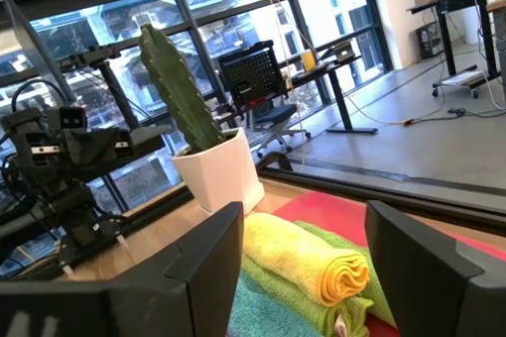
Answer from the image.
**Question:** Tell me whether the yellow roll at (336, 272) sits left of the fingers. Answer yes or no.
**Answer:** no

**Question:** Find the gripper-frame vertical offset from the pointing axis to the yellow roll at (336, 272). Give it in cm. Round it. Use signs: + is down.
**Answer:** +11

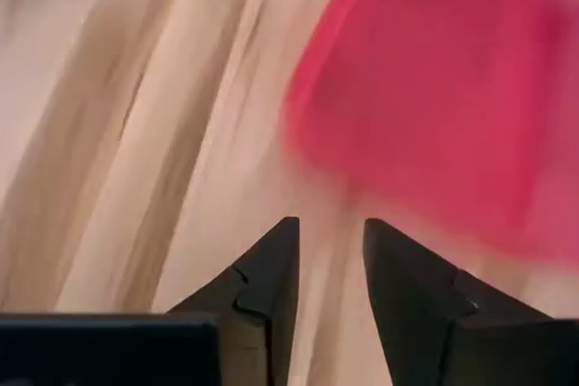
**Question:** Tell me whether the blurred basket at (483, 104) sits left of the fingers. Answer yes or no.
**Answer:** no

